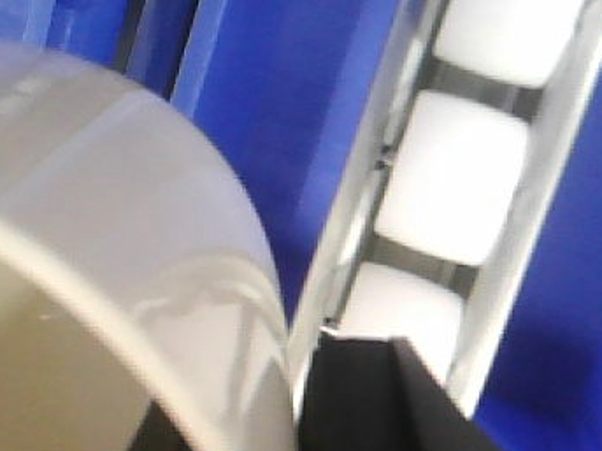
From where this photo was taken, how far away is the surface at (597, 437)? About 618 millimeters.
Please tell me the depth of the surface at (269, 85) as seen from the camera. About 688 millimeters.
distance from camera to the surface at (176, 185)? About 106 millimeters.
Which object has the greater depth, the surface at (53, 418) or the surface at (511, 253)? The surface at (511, 253).
Please tell me the depth of the surface at (64, 109) as seen from the camera. About 104 millimeters.
The surface at (218, 343) is how far from the camera? About 88 millimeters.
How far from the surface at (597, 437) is the surface at (64, 109)? About 587 millimeters.
